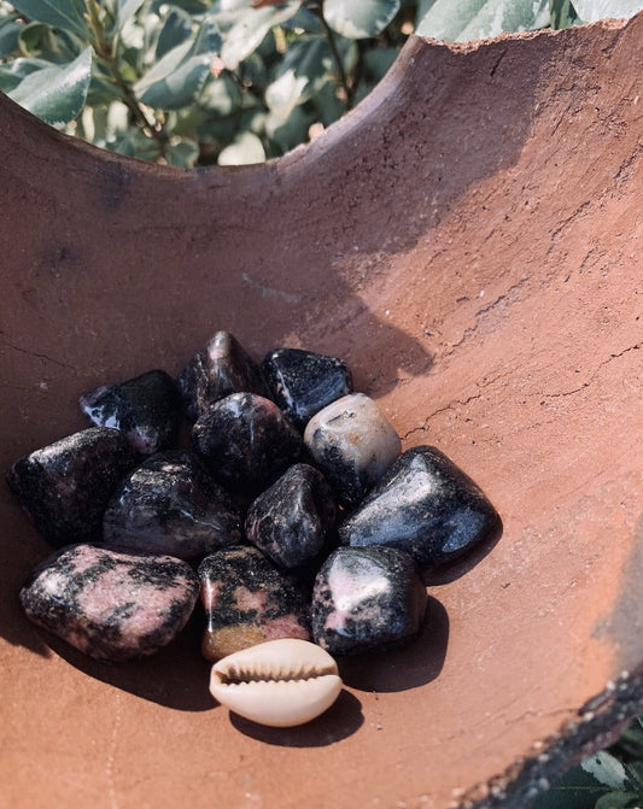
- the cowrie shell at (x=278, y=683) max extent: 2.0 cm.
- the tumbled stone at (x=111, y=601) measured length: 2.8 cm.
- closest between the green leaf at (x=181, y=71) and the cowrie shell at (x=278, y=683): The cowrie shell.
